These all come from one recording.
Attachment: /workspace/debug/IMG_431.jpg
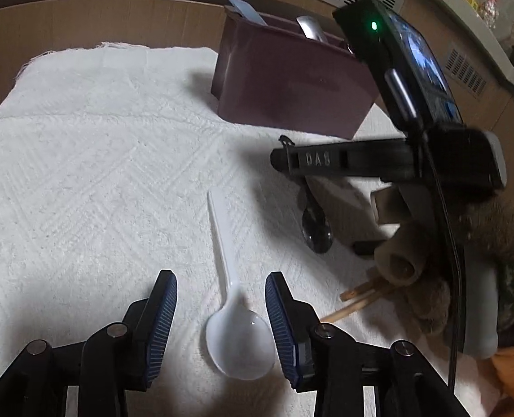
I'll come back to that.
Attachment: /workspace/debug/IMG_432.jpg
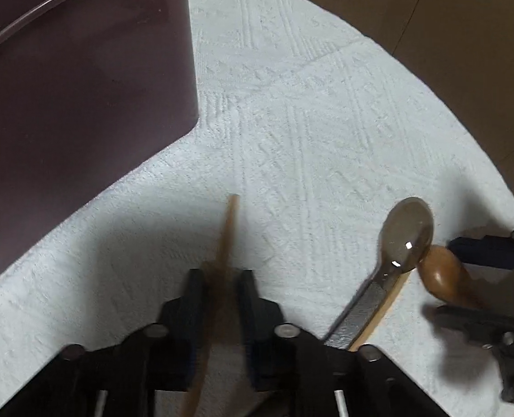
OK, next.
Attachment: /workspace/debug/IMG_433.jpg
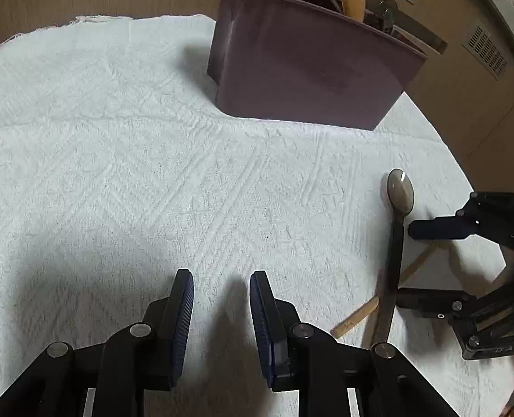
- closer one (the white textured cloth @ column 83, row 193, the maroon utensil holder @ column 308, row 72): white textured cloth
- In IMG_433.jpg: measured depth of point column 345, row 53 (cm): 17.1
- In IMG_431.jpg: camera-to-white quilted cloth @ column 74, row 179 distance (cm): 15.6
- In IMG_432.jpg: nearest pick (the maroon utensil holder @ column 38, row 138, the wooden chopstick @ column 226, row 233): maroon utensil holder
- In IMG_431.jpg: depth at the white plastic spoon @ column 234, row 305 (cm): 14.2
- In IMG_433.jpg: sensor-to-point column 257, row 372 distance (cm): 11.7
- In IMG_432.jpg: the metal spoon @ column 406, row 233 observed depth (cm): 13.7
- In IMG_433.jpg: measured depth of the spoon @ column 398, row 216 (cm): 20.8
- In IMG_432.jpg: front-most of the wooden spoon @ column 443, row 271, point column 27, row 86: point column 27, row 86
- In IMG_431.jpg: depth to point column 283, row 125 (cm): 27.6
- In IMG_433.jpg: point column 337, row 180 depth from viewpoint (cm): 20.5
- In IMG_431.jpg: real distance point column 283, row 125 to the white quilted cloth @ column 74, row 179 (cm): 20.4
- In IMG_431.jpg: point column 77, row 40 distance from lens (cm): 26.8
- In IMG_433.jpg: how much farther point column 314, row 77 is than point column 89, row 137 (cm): 3.6
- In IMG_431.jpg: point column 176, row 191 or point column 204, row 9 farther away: point column 204, row 9
